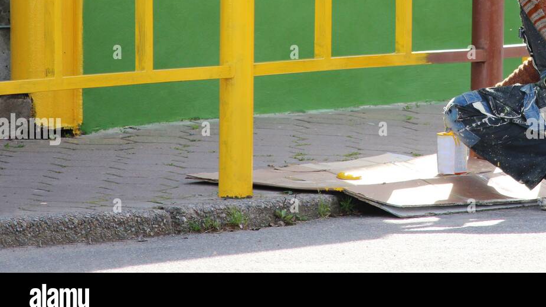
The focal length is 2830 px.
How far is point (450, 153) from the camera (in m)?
12.141
